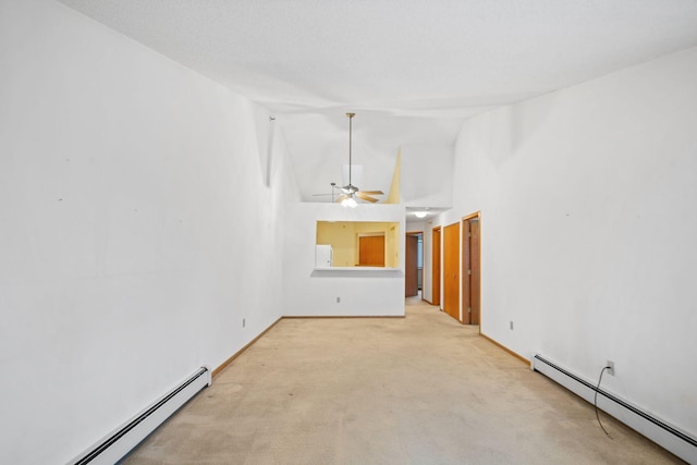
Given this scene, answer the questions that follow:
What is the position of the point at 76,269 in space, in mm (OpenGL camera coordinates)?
(-1416, -193, -1792)

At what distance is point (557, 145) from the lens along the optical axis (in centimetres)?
340

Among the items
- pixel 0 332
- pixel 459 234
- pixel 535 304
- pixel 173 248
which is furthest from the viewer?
pixel 459 234

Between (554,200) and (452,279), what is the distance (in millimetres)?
3476

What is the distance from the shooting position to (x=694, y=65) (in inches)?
88.3

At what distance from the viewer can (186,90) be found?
280cm

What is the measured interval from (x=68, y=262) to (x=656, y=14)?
3.54 meters

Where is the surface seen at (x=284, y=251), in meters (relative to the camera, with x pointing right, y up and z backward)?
(-1.20, -0.35, -6.48)

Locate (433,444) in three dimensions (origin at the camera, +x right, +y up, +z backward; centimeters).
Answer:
(55, -136, -221)

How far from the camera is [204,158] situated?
10.2 feet

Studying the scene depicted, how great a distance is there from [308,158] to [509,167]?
4.00m

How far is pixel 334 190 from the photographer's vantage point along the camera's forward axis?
8266 millimetres

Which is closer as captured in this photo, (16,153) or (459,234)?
(16,153)

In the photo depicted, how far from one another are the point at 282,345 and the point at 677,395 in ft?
12.5

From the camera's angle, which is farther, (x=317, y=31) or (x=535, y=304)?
(x=535, y=304)

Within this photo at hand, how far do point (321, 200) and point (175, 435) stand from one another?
7028mm

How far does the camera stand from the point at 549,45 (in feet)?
8.05

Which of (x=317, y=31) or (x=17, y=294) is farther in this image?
(x=317, y=31)

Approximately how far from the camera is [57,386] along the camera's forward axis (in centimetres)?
169

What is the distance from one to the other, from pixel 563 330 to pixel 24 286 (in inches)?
156

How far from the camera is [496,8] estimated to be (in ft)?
6.63

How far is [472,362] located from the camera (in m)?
3.92

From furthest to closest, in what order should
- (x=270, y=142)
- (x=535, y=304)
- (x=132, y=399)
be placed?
(x=270, y=142)
(x=535, y=304)
(x=132, y=399)
